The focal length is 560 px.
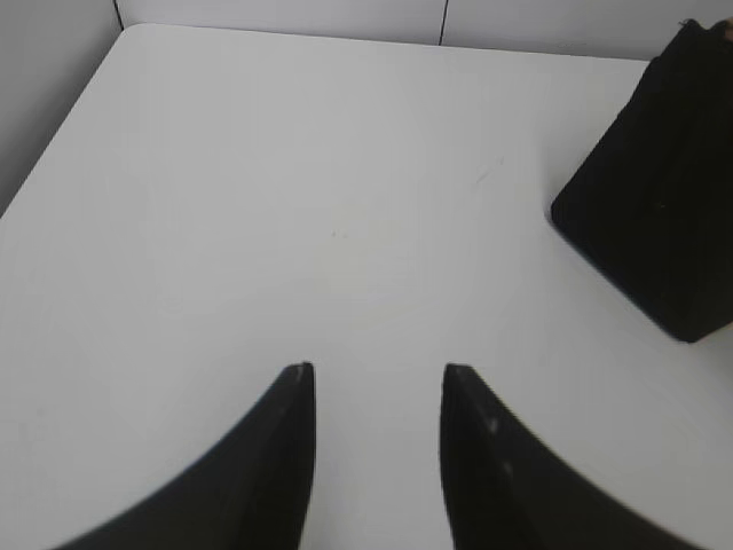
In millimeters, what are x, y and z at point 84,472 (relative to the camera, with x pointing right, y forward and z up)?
(-169, 341, -130)

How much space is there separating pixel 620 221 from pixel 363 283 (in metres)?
0.204

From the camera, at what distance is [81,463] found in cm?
34.5

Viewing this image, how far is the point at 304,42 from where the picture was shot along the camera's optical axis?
2.295 ft

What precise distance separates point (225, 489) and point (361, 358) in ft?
1.097

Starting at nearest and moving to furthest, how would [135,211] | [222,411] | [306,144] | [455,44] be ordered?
[222,411] < [135,211] < [306,144] < [455,44]

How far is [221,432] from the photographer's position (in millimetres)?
362

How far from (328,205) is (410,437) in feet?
0.740

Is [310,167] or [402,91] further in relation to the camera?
[402,91]

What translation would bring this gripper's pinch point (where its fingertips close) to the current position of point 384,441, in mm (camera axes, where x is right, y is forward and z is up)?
(9, 244, -84)

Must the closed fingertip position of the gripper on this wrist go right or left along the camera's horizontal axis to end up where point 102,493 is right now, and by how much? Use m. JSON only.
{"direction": "left", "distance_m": 0.158}

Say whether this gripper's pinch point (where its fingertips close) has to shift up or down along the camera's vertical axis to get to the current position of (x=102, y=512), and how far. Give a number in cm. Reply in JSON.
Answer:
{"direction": "down", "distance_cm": 11.2}

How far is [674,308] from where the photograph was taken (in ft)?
1.382

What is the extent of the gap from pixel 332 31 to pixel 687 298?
20.48 inches

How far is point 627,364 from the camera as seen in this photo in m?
0.411

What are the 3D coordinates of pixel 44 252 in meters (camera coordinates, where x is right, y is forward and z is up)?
(-0.258, 0.454, 0.003)

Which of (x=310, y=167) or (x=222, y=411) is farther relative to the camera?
(x=310, y=167)

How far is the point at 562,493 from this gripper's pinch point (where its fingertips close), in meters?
0.052

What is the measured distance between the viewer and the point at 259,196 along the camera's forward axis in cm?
51.2

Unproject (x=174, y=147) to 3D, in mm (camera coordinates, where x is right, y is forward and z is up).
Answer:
(-187, 553, 106)

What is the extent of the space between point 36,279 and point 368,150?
0.311m

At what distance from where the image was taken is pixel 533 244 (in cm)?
48.7

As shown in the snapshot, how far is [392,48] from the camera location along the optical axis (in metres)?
0.699

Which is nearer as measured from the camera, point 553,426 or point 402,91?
point 553,426

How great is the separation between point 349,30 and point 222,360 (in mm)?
487

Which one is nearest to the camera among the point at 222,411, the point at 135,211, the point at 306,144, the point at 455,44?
the point at 222,411

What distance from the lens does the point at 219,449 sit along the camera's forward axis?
8.4cm
